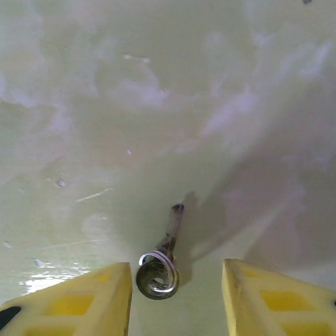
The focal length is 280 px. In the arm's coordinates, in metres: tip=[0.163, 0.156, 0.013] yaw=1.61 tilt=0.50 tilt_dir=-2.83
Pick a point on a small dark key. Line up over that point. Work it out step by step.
Small dark key: pixel (159, 268)
Where the gripper would land: (177, 274)
Gap right in the picture ~ -0.006 m
Gap up in the picture ~ 0.003 m
Picture right, in the arm's axes = (cos(yaw), sin(yaw)) = (cos(1.61), sin(1.61)) = (-0.039, 0.999)
Picture up, in the arm's axes = (-sin(yaw), cos(yaw)) = (-0.999, -0.039)
Move = gap right * picture right + gap up * picture up = -0.006 * (-0.039, 0.999) + 0.003 * (-0.999, -0.039) = (-0.003, -0.006) m
Target = tip + move = (0.163, 0.156) + (-0.003, -0.006) = (0.160, 0.150) m
Distance to move = sqrt((-0.003)**2 + (-0.006)**2) = 0.007 m
Already lined up (within 0.02 m)? 0.007 < 0.02, so yes
